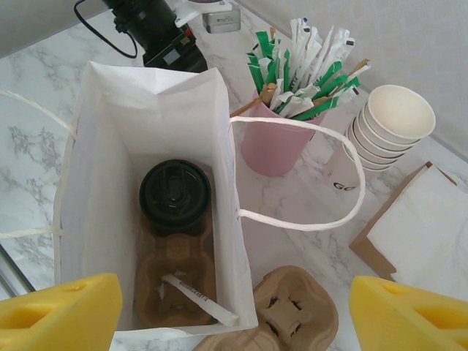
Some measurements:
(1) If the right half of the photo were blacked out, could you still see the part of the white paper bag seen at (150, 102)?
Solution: yes
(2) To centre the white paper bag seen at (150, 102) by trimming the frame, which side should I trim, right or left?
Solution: right
